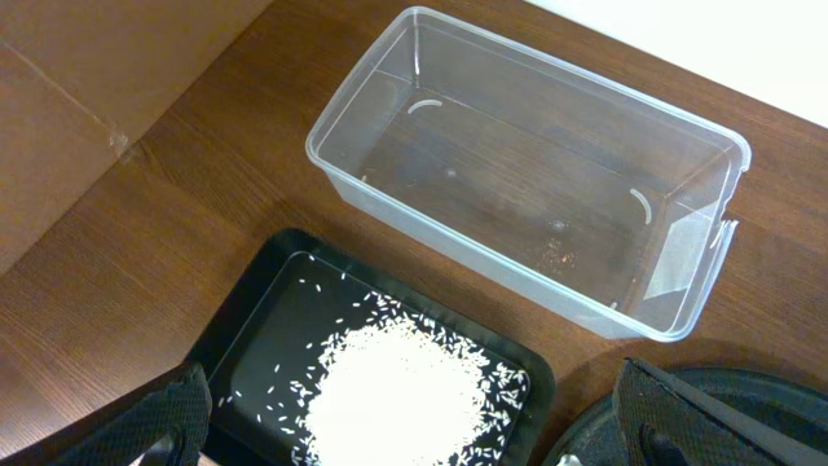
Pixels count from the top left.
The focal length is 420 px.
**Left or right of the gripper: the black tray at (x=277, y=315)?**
Going by the photo, left.

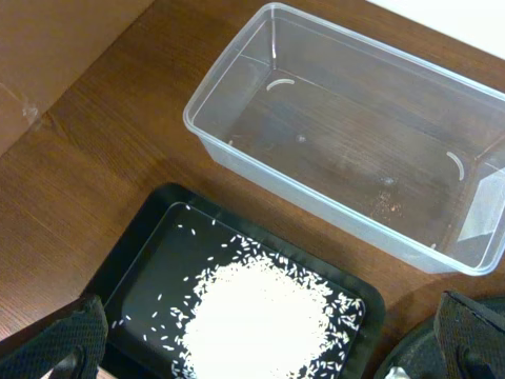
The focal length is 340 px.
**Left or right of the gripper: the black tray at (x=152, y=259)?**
Going by the photo, left.

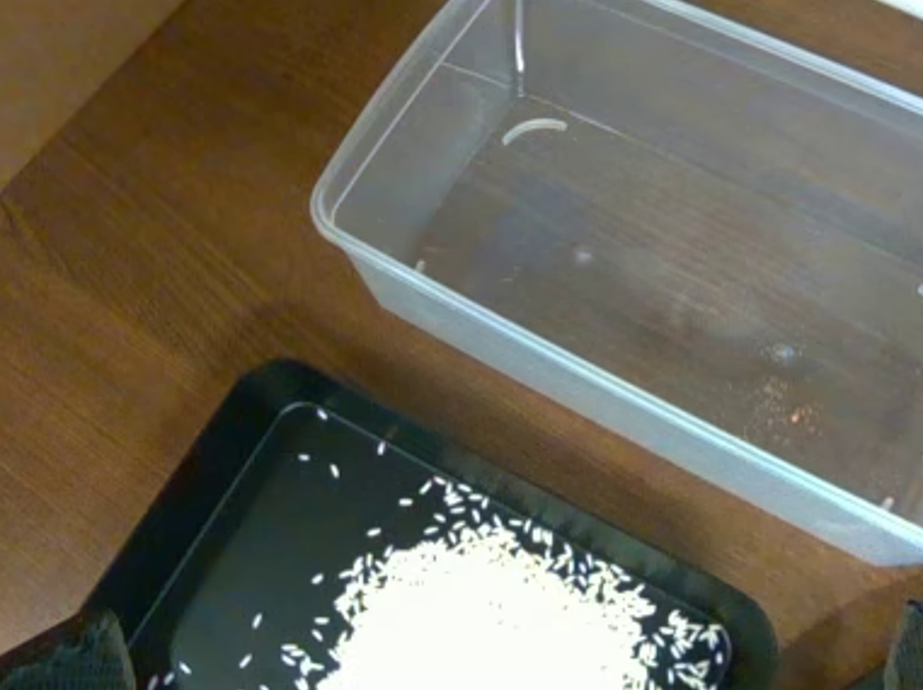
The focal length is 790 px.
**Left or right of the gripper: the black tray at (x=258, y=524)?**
Going by the photo, left.

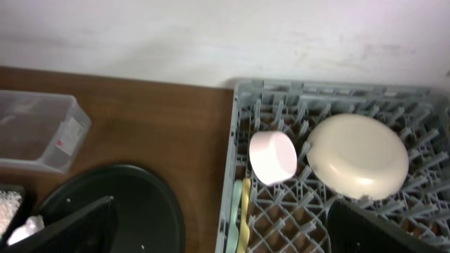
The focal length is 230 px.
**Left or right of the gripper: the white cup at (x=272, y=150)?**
Going by the photo, right.

